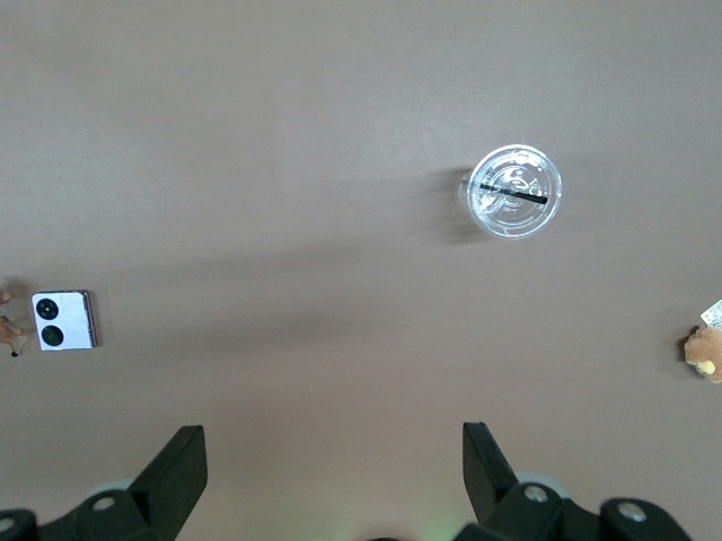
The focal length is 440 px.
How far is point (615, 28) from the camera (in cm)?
54.3
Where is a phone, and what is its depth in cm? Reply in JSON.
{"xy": [64, 322], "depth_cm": 61.8}
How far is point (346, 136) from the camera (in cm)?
57.7
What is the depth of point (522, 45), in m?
0.55
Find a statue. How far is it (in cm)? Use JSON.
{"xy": [10, 331], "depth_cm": 62.2}
